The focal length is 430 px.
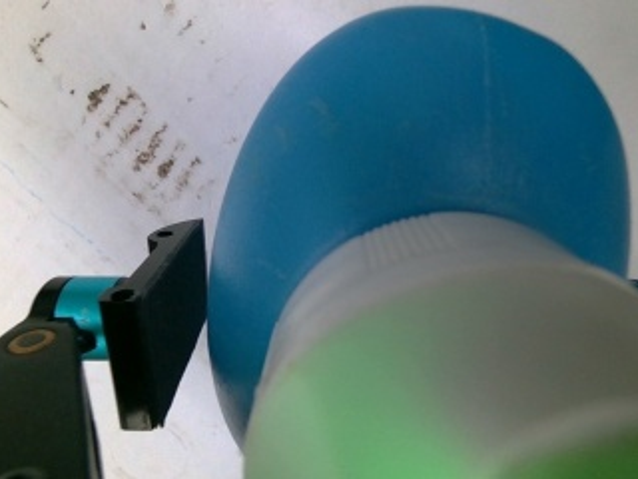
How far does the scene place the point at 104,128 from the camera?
8.10 inches

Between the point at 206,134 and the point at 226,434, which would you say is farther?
the point at 226,434

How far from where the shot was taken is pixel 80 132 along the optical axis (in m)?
0.21

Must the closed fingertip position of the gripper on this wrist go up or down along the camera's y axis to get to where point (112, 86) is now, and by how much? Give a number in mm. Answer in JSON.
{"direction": "up", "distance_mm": 79}

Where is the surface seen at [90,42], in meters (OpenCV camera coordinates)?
(-0.107, -0.092, 0.196)

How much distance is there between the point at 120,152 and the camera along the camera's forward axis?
8.22 inches

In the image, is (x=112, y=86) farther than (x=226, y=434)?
No

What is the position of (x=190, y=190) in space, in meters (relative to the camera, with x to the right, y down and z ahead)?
(-0.064, -0.024, 0.213)

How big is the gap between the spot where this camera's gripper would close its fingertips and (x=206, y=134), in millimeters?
124

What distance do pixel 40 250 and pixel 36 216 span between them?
0.061ft

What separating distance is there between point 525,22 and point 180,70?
15.7 cm

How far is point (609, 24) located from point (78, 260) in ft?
0.92

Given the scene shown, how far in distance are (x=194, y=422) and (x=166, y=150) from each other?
161 mm

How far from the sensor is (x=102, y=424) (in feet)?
0.85

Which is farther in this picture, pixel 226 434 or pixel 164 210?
pixel 226 434

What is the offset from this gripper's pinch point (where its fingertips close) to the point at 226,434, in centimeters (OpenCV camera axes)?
(-6.3, 11.2, 14.6)

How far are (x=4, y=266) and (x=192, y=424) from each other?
5.46 inches

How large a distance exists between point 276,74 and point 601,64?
147 mm

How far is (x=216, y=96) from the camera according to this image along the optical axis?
0.20 metres

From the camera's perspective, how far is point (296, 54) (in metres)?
0.19

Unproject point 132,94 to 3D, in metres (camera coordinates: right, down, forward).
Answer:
(-0.089, -0.069, 0.201)

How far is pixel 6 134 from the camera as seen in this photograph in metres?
0.21

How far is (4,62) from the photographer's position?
0.20m

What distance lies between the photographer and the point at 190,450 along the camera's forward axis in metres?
0.26
